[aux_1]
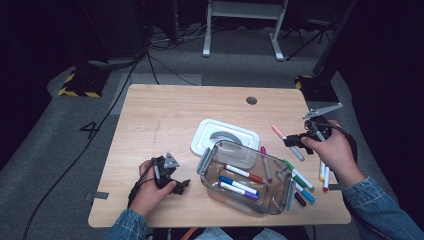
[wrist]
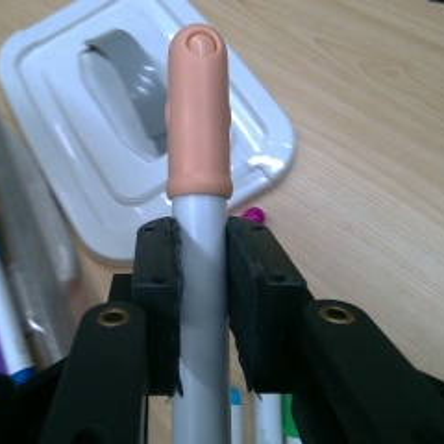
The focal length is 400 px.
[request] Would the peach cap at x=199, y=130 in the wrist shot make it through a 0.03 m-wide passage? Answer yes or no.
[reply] Yes
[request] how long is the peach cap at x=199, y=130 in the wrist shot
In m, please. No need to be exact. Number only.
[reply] 0.04
